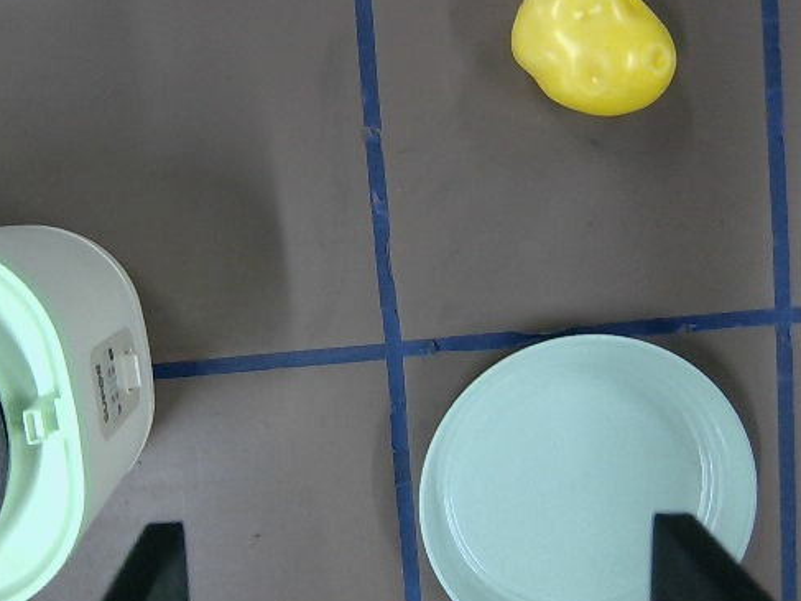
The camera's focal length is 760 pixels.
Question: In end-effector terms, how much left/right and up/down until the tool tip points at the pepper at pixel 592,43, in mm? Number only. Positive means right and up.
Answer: (113, 149)

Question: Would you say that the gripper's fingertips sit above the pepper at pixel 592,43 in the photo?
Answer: No

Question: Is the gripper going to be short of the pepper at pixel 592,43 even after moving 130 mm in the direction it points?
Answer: Yes

